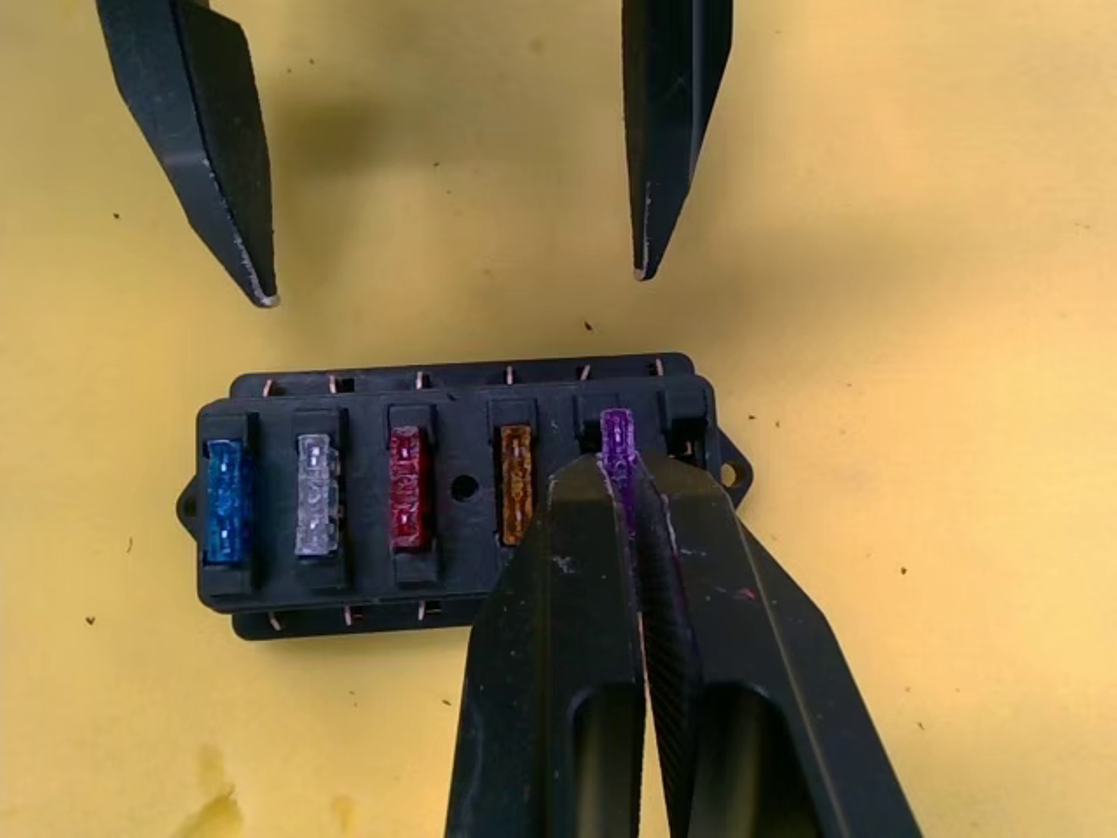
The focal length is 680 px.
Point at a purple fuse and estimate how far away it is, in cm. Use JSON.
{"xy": [618, 432], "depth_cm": 10.6}
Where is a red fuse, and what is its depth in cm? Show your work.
Pixel: (409, 453)
Edges: (408, 426), (411, 548)
Apparent size = sqrt((411 - 408)^2 + (548 - 426)^2) = 122 px
Real size ≈ 2.0 cm
Distance from the camera = focal length * real size / apparent size = 680 * 2.0 / 122 = 11.1 cm
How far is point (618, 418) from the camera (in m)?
0.108
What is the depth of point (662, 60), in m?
0.113
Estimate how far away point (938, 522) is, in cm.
14.9
